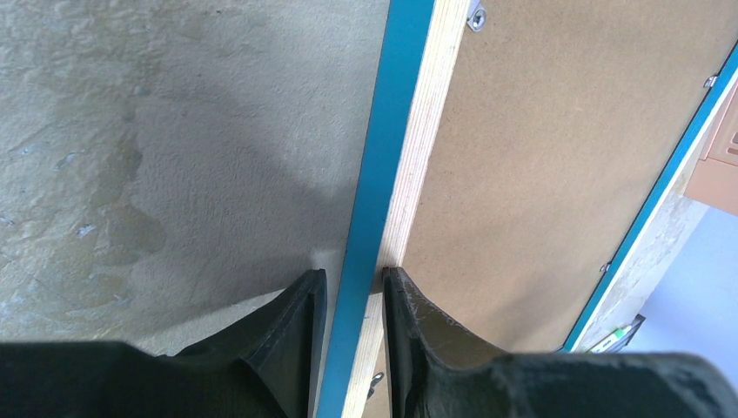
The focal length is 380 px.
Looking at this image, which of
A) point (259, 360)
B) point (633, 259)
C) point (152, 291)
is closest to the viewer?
point (259, 360)

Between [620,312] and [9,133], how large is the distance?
724mm

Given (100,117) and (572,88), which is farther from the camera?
(572,88)

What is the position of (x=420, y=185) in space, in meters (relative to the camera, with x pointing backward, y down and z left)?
(-0.142, -0.010, -0.017)

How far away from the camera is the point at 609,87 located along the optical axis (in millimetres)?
206

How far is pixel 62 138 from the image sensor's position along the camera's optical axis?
84mm

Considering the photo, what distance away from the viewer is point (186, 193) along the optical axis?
0.349 feet

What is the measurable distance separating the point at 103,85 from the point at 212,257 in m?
0.058

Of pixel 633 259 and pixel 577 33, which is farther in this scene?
pixel 633 259

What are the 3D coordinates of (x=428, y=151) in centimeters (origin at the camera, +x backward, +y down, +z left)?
(-13.5, -2.2, -1.9)

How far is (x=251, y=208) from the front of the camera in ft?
0.397

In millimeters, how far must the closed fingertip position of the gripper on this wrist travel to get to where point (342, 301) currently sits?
22

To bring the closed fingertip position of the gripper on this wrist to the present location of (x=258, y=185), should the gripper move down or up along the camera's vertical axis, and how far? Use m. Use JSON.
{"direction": "up", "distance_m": 0.034}

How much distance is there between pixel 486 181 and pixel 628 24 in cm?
11.0

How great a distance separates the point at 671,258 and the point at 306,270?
73.4cm

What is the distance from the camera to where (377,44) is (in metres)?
0.118

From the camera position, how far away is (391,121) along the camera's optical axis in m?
0.126

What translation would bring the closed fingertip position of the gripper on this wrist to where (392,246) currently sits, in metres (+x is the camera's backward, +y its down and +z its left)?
(-0.001, -0.011, -0.015)

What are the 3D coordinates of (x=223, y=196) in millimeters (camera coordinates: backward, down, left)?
(-113, -5, 46)

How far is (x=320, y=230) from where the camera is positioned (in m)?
0.143

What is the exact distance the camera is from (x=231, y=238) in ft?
0.400

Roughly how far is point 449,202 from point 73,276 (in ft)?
0.446

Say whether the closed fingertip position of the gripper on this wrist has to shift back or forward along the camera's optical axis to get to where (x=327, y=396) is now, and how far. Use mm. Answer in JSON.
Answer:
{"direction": "forward", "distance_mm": 38}

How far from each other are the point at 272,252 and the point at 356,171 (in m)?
0.042

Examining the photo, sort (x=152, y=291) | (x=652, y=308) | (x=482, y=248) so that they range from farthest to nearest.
(x=652, y=308) > (x=482, y=248) > (x=152, y=291)

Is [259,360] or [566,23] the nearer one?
[259,360]

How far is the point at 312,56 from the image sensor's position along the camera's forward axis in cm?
10.9
